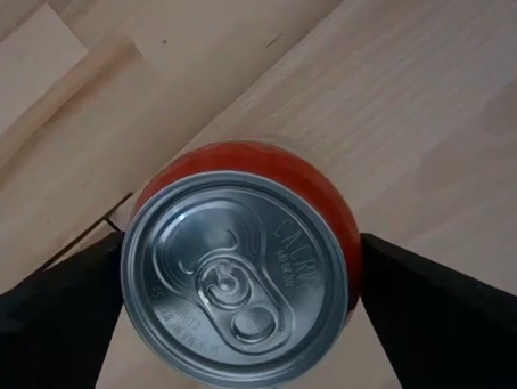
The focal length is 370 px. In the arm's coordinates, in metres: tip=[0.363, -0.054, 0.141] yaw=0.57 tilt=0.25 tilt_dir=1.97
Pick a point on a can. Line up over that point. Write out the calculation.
Can: at (241, 251)
Where the gripper would land: (243, 251)
Gap right in the image ≈ -0.003 m
Gap up in the image ≈ 0.007 m
Image right, in the arm's axes = (cos(yaw), sin(yaw)) = (cos(0.57), sin(0.57)) = (0.842, 0.540)
Image up, in the arm's axes = (-sin(yaw), cos(yaw)) = (-0.540, 0.842)
Move = gap right × image right + gap up × image up = -0.003 × (0.842, 0.540) + 0.007 × (-0.540, 0.842) = (-0.006, 0.004) m
Goal = tip + move = (0.363, -0.054) + (-0.006, 0.004) = (0.357, -0.050) m
Length of the move = √((-0.006)² + 0.004²) = 0.007 m
Lined up before moving (within 0.02 m)? 0.007 < 0.02, so yes
